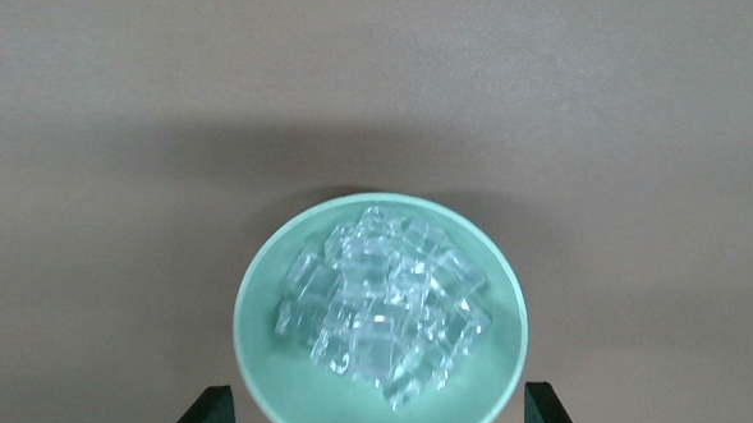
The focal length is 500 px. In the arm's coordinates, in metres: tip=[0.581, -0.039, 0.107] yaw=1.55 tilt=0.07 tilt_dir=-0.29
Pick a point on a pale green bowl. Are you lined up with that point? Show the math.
Pale green bowl: pixel (336, 415)
Going straight down, the gripper lands at: (391, 302)
Error right in the image ≈ -0.030 m
Error up in the image ≈ -0.061 m
Image right, in the arm's axes = (cos(yaw), sin(yaw)) = (cos(1.55), sin(1.55)) = (0.021, 1.000)
Image up, in the arm's axes = (-sin(yaw), cos(yaw)) = (-1.000, 0.021)
Move = error right * image right + error up * image up = -0.030 * (0.021, 1.000) + (-0.061) * (-1.000, 0.021) = (0.060, -0.031) m
Target = tip + move = (0.581, -0.039) + (0.060, -0.031) = (0.641, -0.070) m
Length of the move = sqrt(0.060^2 + (-0.031)^2) = 0.068 m
Lined up (within 0.02 m)? 0.068 >= 0.02, so no
